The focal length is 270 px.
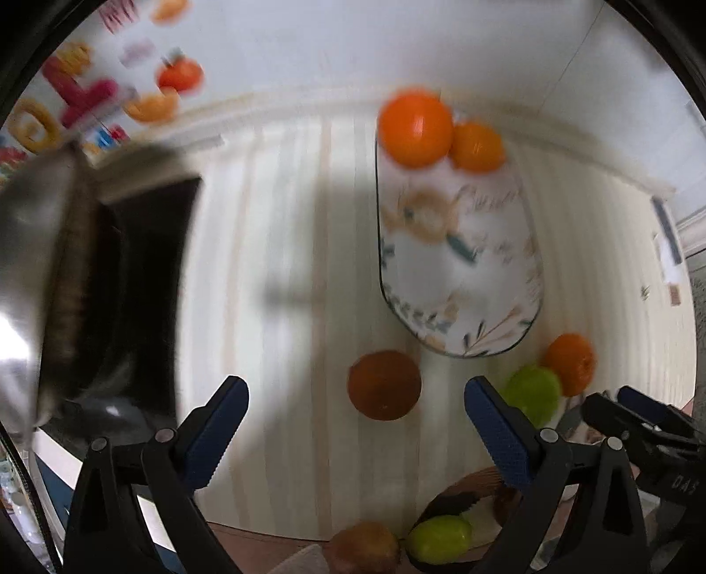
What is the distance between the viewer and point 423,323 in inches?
8.45

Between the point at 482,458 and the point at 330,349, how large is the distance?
0.598ft

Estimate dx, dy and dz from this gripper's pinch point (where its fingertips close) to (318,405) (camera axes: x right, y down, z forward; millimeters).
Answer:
(-32, 56, 89)

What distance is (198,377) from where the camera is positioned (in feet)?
0.73

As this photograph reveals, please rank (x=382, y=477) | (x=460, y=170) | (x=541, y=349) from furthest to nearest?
(x=460, y=170), (x=541, y=349), (x=382, y=477)

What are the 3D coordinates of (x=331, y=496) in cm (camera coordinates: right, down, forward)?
(-2.2, 18.1, 20.1)

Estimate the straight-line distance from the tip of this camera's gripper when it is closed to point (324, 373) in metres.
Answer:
0.10

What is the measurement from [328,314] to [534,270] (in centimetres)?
19.8

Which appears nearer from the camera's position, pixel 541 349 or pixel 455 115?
pixel 541 349

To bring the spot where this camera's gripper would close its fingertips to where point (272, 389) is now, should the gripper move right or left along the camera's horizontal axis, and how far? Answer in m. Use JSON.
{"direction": "left", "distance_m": 0.073}

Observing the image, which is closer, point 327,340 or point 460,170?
point 327,340

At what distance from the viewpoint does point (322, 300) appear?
23.8cm

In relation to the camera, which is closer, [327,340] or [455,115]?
[327,340]

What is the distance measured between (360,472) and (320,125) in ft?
1.23

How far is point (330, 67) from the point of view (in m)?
0.21

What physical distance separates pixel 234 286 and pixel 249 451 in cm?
15.7

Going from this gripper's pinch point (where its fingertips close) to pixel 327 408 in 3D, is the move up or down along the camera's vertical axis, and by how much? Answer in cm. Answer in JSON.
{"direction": "down", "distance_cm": 5.9}

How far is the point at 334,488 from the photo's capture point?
203 millimetres

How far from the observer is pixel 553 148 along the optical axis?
281 mm

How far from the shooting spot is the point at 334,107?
26.2cm

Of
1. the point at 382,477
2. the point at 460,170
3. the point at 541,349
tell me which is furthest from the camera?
the point at 460,170

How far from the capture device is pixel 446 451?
0.21 metres

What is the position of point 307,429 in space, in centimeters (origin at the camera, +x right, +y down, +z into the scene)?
(-4.1, 11.3, 21.5)

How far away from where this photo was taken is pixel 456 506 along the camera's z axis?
7.70 inches

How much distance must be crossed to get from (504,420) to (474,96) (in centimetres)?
35.0

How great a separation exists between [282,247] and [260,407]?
5.90 inches

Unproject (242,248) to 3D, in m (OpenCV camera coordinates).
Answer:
(-0.112, -0.051, 0.248)
